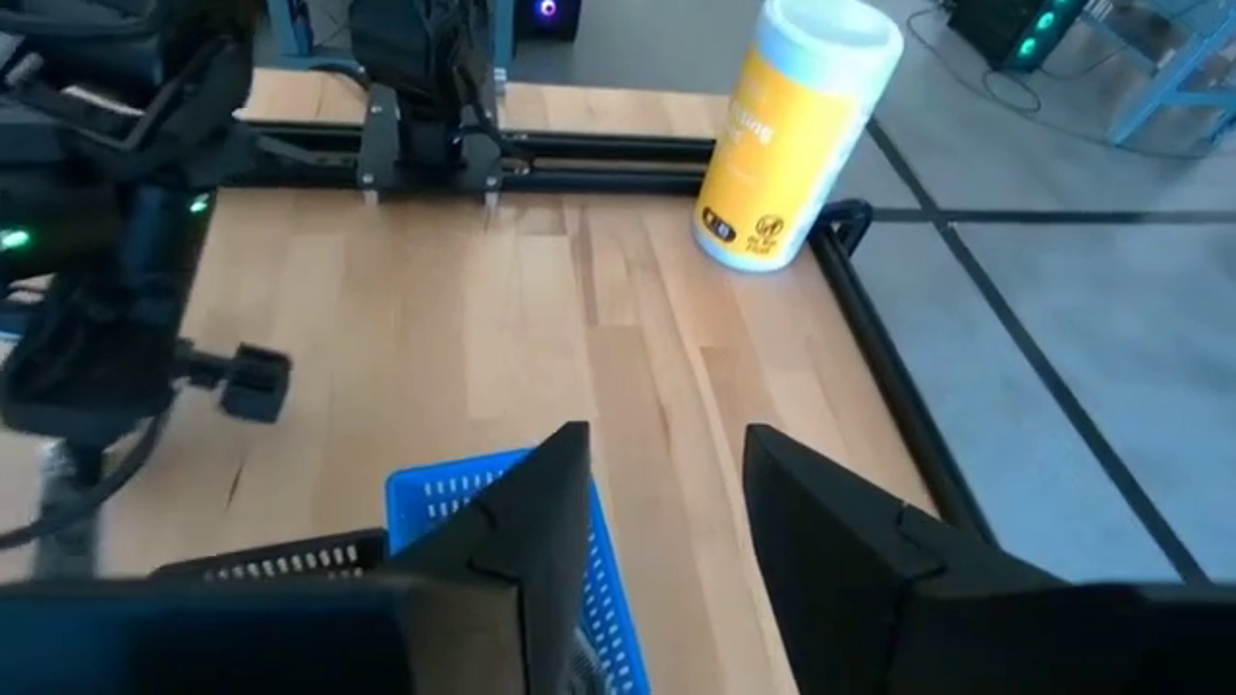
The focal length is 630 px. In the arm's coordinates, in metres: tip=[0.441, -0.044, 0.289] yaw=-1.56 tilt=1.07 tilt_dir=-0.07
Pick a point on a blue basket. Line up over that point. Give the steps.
Blue basket: pixel (435, 489)
Going straight down, the gripper lands: below the picture
Gap right in the picture ≈ -0.081 m
Gap up in the picture ≈ 0.114 m
Picture right, in the arm's axes = (cos(yaw), sin(yaw)) = (cos(-1.56), sin(-1.56)) = (0.011, -1.000)
Picture up, in the arm's axes = (-sin(yaw), cos(yaw)) = (1.000, 0.011)
Move = gap right × picture right + gap up × picture up = -0.081 × (0.011, -1.000) + 0.114 × (1.000, 0.011) = (0.113, 0.082) m
Goal = tip + move = (0.441, -0.044) + (0.113, 0.082) = (0.554, 0.038) m
Length of the move = √(0.113² + 0.082²) = 0.140 m
Already lined up (within 0.02 m)? 0.140 ≥ 0.02, so no
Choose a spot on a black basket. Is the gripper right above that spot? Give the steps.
Black basket: pixel (340, 556)
Going straight down, the gripper lands: below the picture
Gap right in the picture ≈ -0.124 m
Gap up in the picture ≈ 0.072 m
Picture right, in the arm's axes = (cos(yaw), sin(yaw)) = (cos(-1.56), sin(-1.56)) = (0.011, -1.000)
Picture up, in the arm's axes = (-sin(yaw), cos(yaw)) = (1.000, 0.011)
Move = gap right × picture right + gap up × picture up = -0.124 × (0.011, -1.000) + 0.072 × (1.000, 0.011) = (0.071, 0.125) m
Goal = tip + move = (0.441, -0.044) + (0.071, 0.125) = (0.512, 0.081) m
Length of the move = √(0.071² + 0.125²) = 0.144 m
Lined up (within 0.02 m)? 0.144 ≥ 0.02, so no
